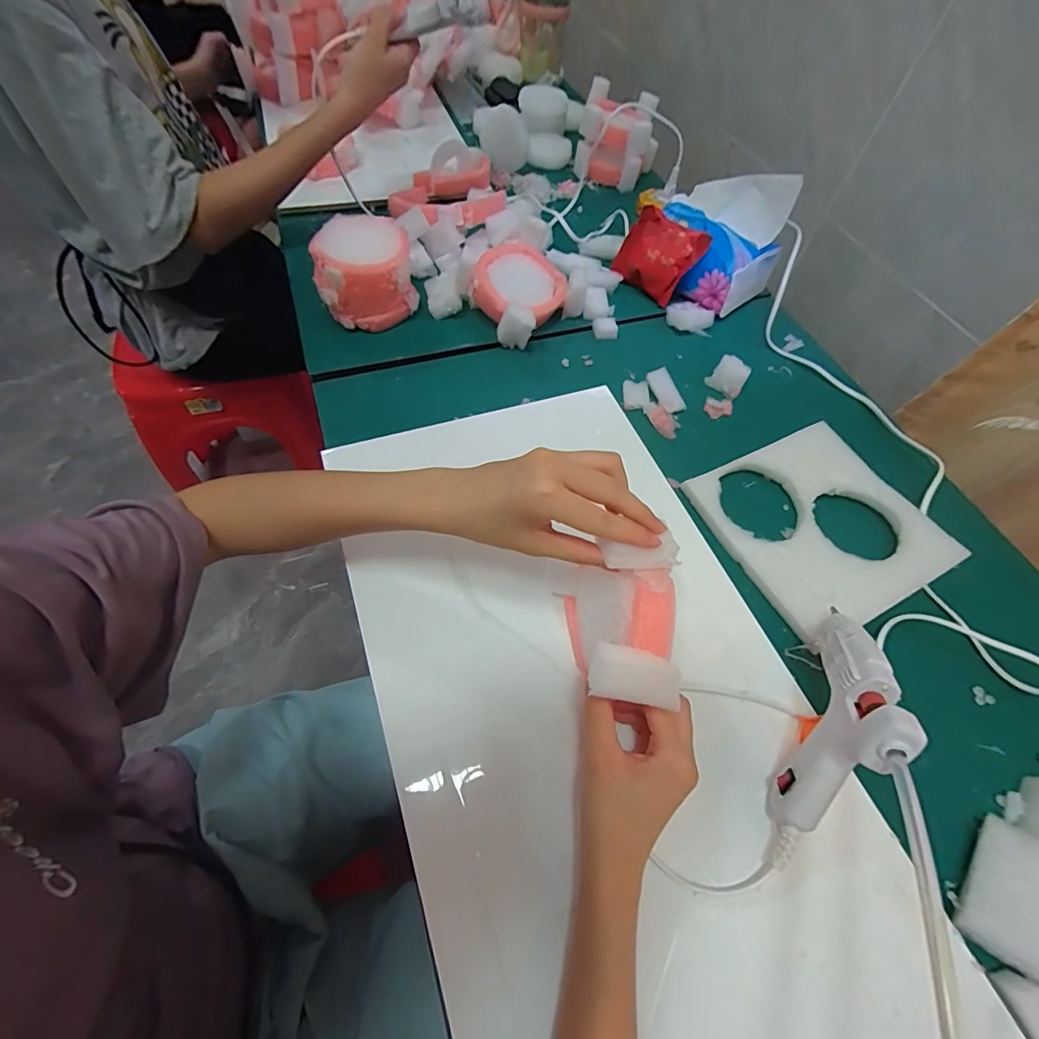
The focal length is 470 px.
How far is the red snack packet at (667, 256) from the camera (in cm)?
57.2
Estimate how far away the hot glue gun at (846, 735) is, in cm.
29.8
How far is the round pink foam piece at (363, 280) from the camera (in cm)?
50.9
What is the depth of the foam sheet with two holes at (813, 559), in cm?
42.7
